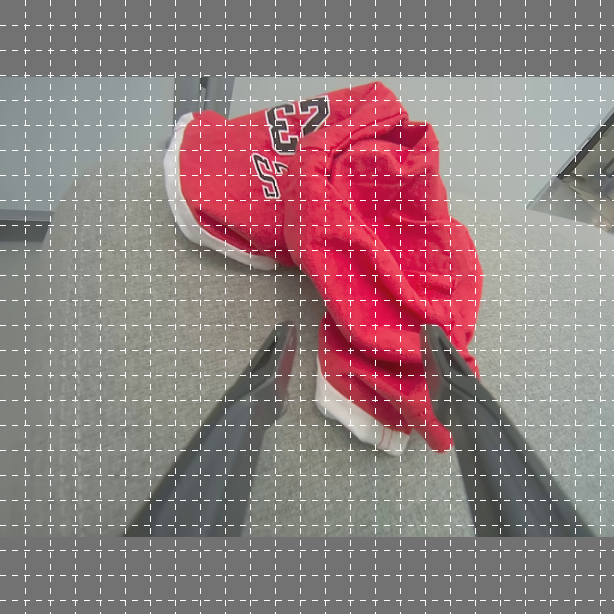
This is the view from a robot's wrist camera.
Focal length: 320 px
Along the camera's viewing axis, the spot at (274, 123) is 174 millimeters out.
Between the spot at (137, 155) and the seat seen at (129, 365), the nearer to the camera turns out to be the seat seen at (129, 365).
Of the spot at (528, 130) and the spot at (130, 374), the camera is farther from the spot at (528, 130).
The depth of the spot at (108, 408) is 141 millimeters.
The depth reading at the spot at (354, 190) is 147 millimeters.
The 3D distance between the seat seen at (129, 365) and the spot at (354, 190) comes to 131 millimeters.
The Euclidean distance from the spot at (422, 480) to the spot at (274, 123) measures 193 millimeters.
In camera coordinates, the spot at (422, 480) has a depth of 131 millimeters.
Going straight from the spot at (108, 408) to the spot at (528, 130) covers 975 millimeters.
